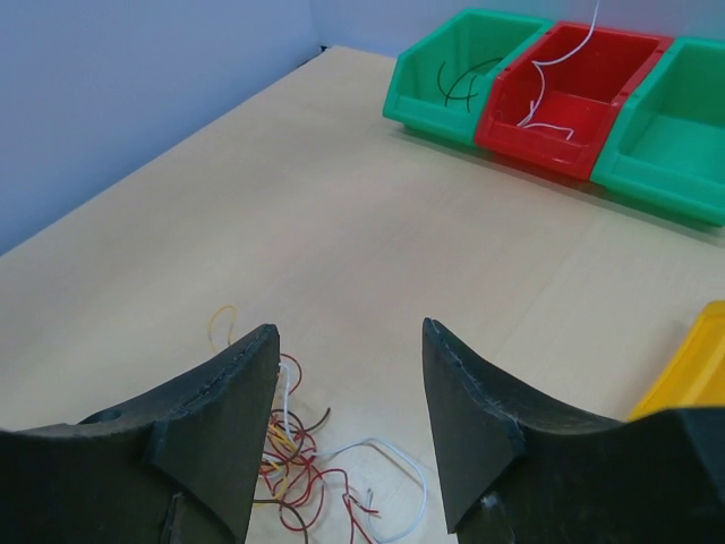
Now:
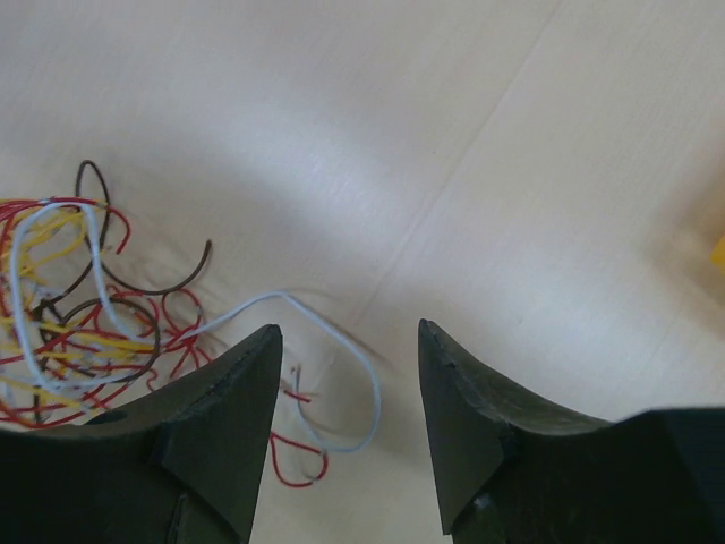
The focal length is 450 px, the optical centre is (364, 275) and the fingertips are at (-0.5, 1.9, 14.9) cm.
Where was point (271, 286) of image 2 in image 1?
[362, 436]
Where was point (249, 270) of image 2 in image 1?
[351, 426]
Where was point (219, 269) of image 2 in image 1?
[331, 425]
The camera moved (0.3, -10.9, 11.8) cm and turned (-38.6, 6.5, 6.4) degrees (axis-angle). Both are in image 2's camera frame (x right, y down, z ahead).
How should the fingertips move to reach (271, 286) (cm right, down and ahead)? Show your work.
Match in image 1: (362, 436)
Lens distortion: small
Without the rotation = (362, 436) rotated by (38.6, -6.5, -6.4) degrees = (309, 123)
Shift in y = 123 - 286 = -163 px
Pixels from centre = 123 - 275 = -152 px
Depth = (focal length * move down - pixels from centre * move ahead) / shift = (450 * (-10.9) - (-152) * 11.8) / (-163) = (-4905 - (-1793.6)) / (-163) = -3111.4 / (-163) = 19.1 cm
Right of the camera = (x - centre x) * depth / focal length = (271 - 364) * 19.1 / 450 = -3.9 cm
Down from the camera = (y - centre y) * depth / focal length = (286 - 275) * 19.1 / 450 = 0.5 cm
Offset = (right, down, depth) - fingertips = (-3.9, 0.5, 19.1) - (-0.5, 1.9, 14.9) = (-3.4, -1.4, 4.2) cm
Would closing now pinch that exact spot? no
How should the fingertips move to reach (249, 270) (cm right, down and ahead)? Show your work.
Match in image 1: (351, 426)
Lens distortion: small
Without the rotation = (351, 426) rotated by (38.6, -6.5, -6.4) degrees = (297, 115)
Shift in y = 115 - 270 = -155 px
Pixels from centre = 115 - 275 = -160 px
Depth = (focal length * move down - pixels from centre * move ahead) / shift = (450 * (-10.9) - (-160) * 11.8) / (-155) = (-4905 - (-1888)) / (-155) = -3017 / (-155) = 19.5 cm
Right of the camera = (x - centre x) * depth / focal length = (249 - 364) * 19.5 / 450 = -5.0 cm
Down from the camera = (y - centre y) * depth / focal length = (270 - 275) * 19.5 / 450 = -0.2 cm
Offset = (right, down, depth) - fingertips = (-5.0, -0.2, 19.5) - (-0.5, 1.9, 14.9) = (-4.5, -2.1, 4.6) cm
Would closing now pinch that exact spot? no
